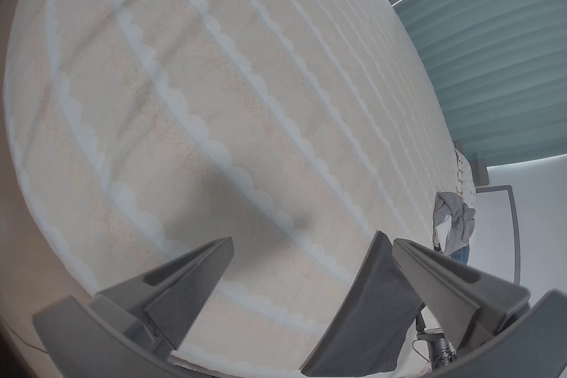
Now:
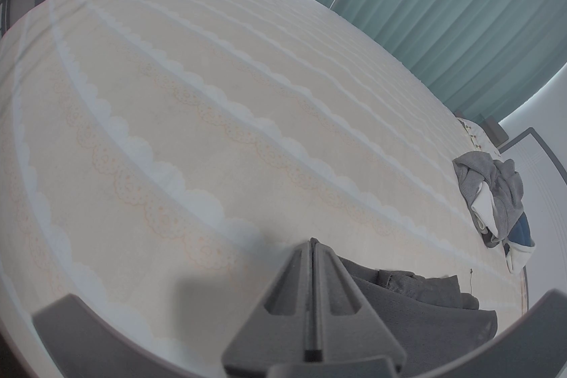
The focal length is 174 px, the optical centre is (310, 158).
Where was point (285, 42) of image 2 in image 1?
[378, 88]
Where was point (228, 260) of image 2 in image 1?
[359, 234]
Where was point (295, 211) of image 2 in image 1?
[376, 216]
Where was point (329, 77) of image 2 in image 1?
[395, 128]
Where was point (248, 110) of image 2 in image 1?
[368, 161]
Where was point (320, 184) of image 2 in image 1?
[384, 204]
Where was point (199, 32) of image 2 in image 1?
[339, 73]
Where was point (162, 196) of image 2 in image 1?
[344, 209]
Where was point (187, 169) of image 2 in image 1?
[351, 196]
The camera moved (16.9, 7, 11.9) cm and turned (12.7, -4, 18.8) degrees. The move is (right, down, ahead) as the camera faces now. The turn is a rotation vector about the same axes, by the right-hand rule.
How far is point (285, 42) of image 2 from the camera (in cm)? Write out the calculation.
In image 1: (378, 88)
Lens distortion: too large to triangulate
Estimated depth: about 25.0 cm
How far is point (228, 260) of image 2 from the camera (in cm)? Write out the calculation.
In image 1: (359, 234)
Lens distortion: too large to triangulate
Estimated depth: about 8.1 cm
